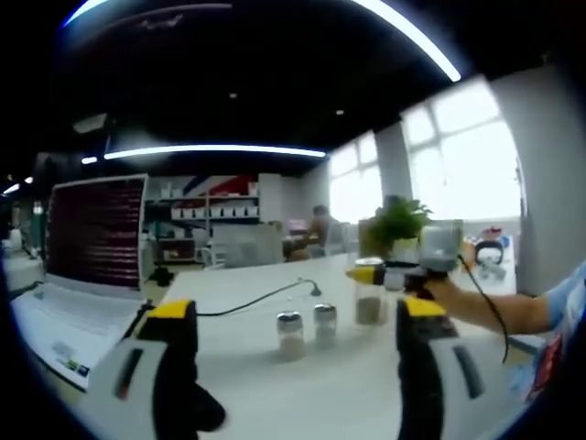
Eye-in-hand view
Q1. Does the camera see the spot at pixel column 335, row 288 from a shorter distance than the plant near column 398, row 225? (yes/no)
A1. Yes

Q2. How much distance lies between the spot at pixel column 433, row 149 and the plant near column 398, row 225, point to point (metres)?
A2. 1.974 metres

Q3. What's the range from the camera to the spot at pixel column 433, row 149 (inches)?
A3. 80.9 inches

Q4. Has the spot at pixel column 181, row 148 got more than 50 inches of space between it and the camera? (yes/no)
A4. Yes

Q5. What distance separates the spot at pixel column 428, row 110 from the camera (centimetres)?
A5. 196.4 centimetres

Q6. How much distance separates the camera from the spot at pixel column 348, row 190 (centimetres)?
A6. 388.0 centimetres

